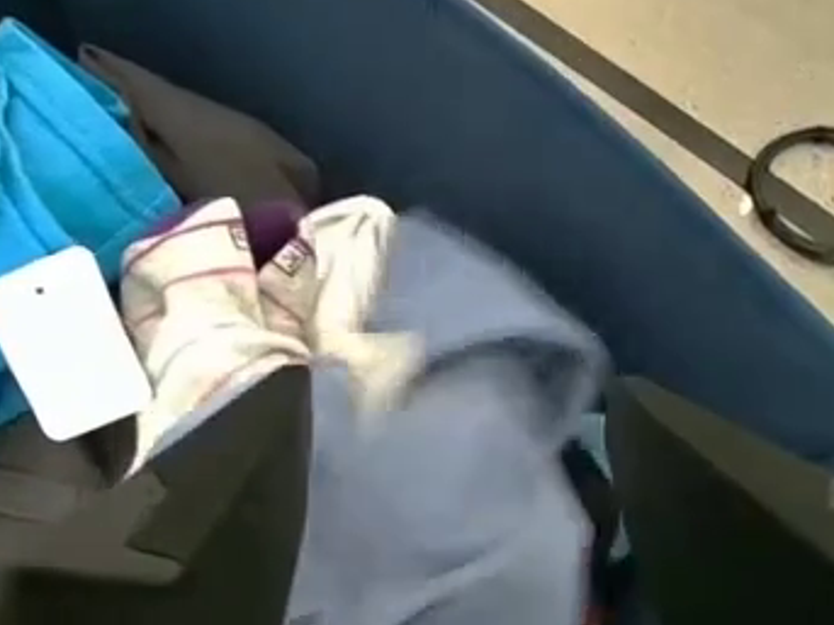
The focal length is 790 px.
Edge to edge, the white tag at pixel (49, 310) spans 3.3cm.
From where the picture was taken, the white tag at pixel (49, 310) is about 21.8cm away.
In the real world, the longest dimension of the white tag at pixel (49, 310) is about 5.0cm.
